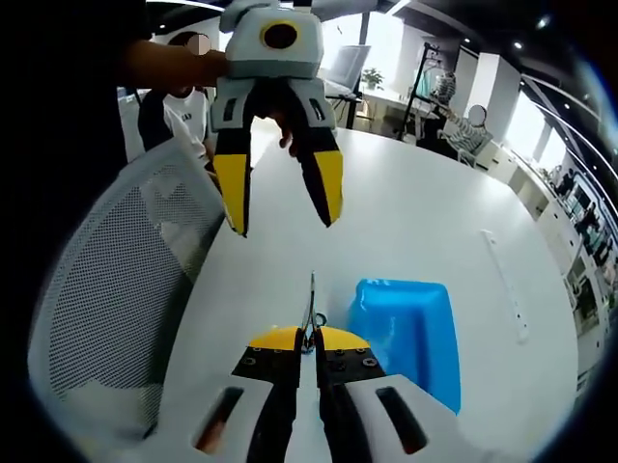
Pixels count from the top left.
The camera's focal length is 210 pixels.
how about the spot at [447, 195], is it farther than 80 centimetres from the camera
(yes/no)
No.
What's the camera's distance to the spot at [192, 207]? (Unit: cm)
28.0 centimetres.
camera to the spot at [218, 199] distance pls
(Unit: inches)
12.8 inches.
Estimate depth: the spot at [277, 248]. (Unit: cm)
29.5 centimetres.
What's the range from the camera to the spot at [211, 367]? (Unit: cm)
17.4 centimetres.
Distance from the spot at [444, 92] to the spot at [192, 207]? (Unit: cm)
282.8 centimetres.
